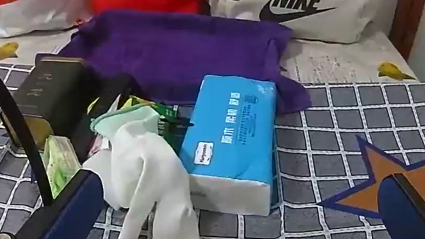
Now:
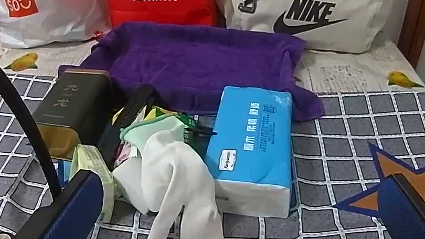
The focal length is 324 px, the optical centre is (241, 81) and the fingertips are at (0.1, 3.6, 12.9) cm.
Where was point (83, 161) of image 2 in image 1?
[54, 153]
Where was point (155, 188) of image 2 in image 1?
[125, 182]
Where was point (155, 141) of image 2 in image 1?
[124, 132]
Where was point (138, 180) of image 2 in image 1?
[108, 174]
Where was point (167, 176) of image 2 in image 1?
[137, 170]
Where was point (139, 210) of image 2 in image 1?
[112, 205]
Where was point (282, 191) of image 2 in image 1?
[262, 187]
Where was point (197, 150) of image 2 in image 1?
[170, 142]
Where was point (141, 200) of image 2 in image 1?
[112, 195]
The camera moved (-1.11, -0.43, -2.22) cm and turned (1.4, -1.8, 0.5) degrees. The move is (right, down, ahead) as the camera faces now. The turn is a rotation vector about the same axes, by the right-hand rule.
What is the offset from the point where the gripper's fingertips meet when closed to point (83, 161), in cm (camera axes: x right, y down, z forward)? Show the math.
Same point in image 1: (54, 153)
Lens distortion: too large to triangulate
Depth: about 30.2 cm
Right of the camera: about -16.5 cm
Down from the camera: about 8.4 cm
From the fingertips = (right, down, depth) - fingertips = (-16.5, 8.4, 30.2) - (0.1, 3.6, 12.9) = (-16.6, 4.8, 17.3) cm
Between the fingers? no
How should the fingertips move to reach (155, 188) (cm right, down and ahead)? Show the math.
Same point in image 1: (125, 182)
Lens distortion: too large to triangulate
Depth: about 26.9 cm
Right of the camera: about -7.7 cm
Down from the camera: about 9.5 cm
From the fingertips = (right, down, depth) - fingertips = (-7.7, 9.5, 26.9) - (0.1, 3.6, 12.9) = (-7.8, 5.9, 14.0) cm
Between the fingers? no
